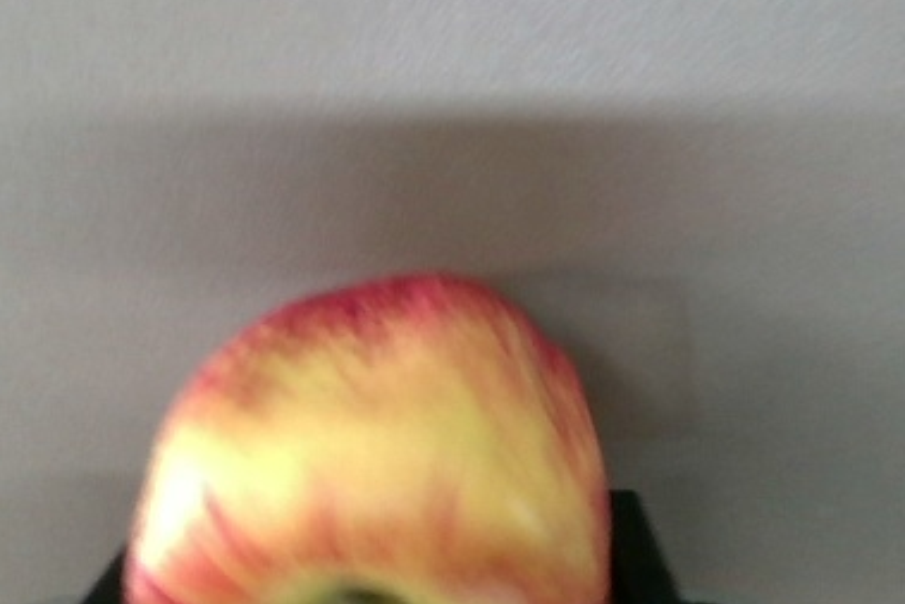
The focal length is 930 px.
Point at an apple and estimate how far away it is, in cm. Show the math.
Position in the image: (368, 566)
Edge pixels: (137, 510), (607, 510)
Apparent span = 607 - 137 = 470 px
True span ≈ 6.3 cm
Depth = focal length * true span / apparent span = 930 * 6.3 / 470 = 12.5 cm
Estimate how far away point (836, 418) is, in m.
0.162
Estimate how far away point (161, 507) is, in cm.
11.8
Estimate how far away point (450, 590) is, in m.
0.114
